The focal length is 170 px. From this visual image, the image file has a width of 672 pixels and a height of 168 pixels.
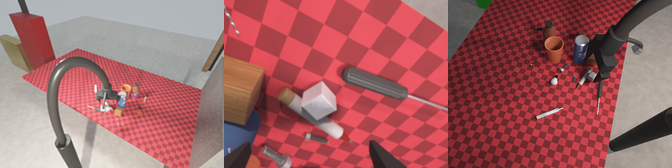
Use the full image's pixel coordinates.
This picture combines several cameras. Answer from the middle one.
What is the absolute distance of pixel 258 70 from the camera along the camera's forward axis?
169 millimetres

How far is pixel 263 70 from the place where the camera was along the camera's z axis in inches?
6.81

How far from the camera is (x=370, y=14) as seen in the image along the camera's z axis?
0.157m

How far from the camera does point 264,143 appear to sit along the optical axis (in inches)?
9.62

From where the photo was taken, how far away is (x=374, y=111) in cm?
22.1

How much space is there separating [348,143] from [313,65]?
134 mm

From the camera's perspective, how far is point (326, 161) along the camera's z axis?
27.6cm

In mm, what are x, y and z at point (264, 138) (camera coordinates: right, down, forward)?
(-102, 78, 239)

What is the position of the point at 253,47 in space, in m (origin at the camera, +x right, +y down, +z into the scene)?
(-0.080, -0.035, 0.165)

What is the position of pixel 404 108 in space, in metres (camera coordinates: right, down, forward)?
(0.084, 0.031, 0.221)

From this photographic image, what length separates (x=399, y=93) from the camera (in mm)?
187

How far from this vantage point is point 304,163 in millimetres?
277

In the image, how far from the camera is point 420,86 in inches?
8.01
